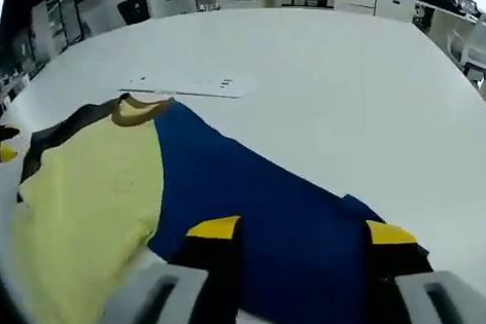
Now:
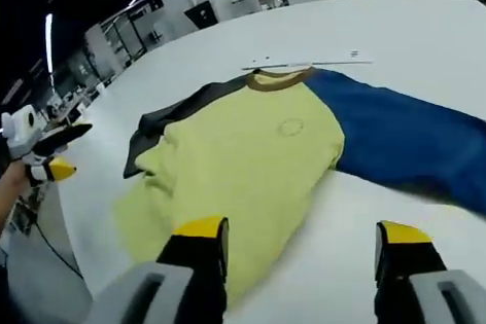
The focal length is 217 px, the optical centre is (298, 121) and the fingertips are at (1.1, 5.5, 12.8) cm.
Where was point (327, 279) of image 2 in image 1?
out of view
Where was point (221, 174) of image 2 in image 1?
[66, 225]
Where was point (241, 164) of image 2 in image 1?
[79, 217]
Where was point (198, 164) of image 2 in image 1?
[55, 206]
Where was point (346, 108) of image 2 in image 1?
[180, 164]
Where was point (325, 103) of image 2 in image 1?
[162, 154]
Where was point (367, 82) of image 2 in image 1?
[217, 128]
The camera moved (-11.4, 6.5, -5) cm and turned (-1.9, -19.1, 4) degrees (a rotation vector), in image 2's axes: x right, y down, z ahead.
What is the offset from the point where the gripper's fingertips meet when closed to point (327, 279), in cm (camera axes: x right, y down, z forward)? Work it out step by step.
Match in image 1: out of view, so can't triangulate
Depth by eye ≈ 14.1 cm
Right of the camera ≈ 2.4 cm
Down from the camera ≈ 12.8 cm
Offset = (right, down, depth) − fingertips = (2.4, 12.8, 14.1) − (1.1, 5.5, 12.8) = (1.3, 7.3, 1.3) cm
Is that point where the fingertips would close? no
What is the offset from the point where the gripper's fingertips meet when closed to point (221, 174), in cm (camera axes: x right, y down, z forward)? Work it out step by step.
Match in image 1: (66, 225)
Lens distortion: too large to triangulate
Depth by eye ≈ 25.6 cm
Right of the camera ≈ -9.6 cm
Down from the camera ≈ 6.7 cm
Offset = (right, down, depth) − fingertips = (-9.6, 6.7, 25.6) − (1.1, 5.5, 12.8) = (-10.7, 1.2, 12.8) cm
Is that point where the fingertips would close? no
